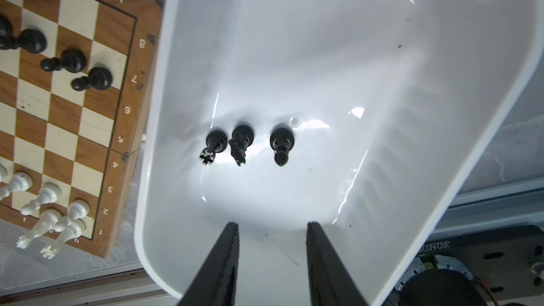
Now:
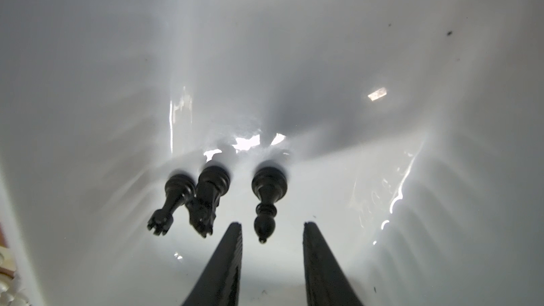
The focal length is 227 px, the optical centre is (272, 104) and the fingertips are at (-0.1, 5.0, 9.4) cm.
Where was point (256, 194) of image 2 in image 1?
[273, 145]
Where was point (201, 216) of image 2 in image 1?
[239, 150]
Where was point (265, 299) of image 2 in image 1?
[267, 240]
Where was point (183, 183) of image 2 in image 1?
[220, 135]
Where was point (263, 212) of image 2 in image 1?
[280, 150]
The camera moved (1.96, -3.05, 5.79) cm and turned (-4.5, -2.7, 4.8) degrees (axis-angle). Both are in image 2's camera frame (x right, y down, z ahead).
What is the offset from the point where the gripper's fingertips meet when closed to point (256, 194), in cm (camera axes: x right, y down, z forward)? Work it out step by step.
Match in image 1: (273, 145)
Lens distortion: small
Corrected for the turn = (273, 145) rotated by (4.5, 2.7, -4.8) degrees = (286, 126)
Shift in y = 126 − 194 = -68 px
Pixels from centre = 126 − 104 = 22 px
Depth = (focal length × move down − pixels from centre × move ahead) ÷ shift = (227 × (-3.05) − 22 × 5.79) ÷ (-68) = (-692.35 − 127.38) ÷ (-68) = -819.73 ÷ (-68) = 12.1 cm
Right of the camera ≈ -0.8 cm
Down from the camera ≈ 4.4 cm
Offset = (right, down, depth) − fingertips = (-0.8, 4.4, 12.1) − (-0.1, 5.0, 9.4) = (-0.7, -0.6, 2.7) cm
Between the fingers? no
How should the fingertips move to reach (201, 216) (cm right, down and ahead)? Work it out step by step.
Match in image 1: (239, 150)
Lens distortion: small
Corrected for the turn = (239, 150) rotated by (4.5, 2.7, -4.8) degrees = (253, 134)
Shift in y = 134 − 216 = -82 px
Pixels from centre = 134 − 104 = 30 px
Depth = (focal length × move down − pixels from centre × move ahead) ÷ shift = (227 × (-3.05) − 30 × 5.79) ÷ (-82) = (-692.35 − 173.7) ÷ (-82) = -866.05 ÷ (-82) = 10.6 cm
Right of the camera ≈ -3.3 cm
Down from the camera ≈ 4.9 cm
Offset = (right, down, depth) − fingertips = (-3.3, 4.9, 10.6) − (-0.1, 5.0, 9.4) = (-3.2, -0.1, 1.2) cm
Between the fingers? maybe
